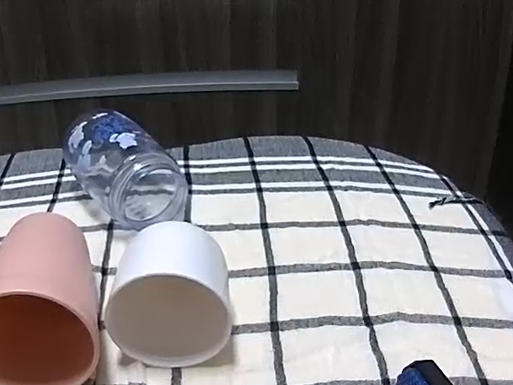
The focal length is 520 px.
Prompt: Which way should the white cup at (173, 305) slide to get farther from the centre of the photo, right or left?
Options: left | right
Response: left

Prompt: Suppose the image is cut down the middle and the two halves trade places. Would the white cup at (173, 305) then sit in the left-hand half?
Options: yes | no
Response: no

